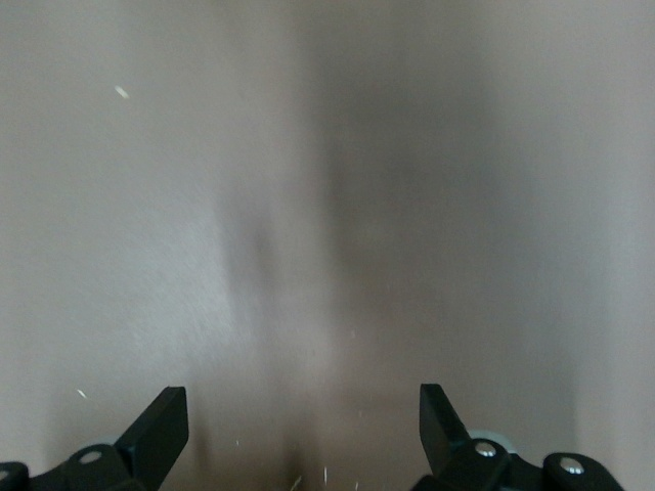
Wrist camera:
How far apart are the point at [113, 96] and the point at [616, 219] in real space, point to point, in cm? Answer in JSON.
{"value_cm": 34.1}
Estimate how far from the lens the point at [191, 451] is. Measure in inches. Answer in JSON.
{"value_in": 10.2}
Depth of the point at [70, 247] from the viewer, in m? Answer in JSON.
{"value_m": 0.241}
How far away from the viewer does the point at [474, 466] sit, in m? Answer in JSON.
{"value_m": 0.099}
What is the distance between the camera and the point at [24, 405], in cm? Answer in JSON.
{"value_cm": 24.6}
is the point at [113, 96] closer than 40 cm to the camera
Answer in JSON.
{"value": true}
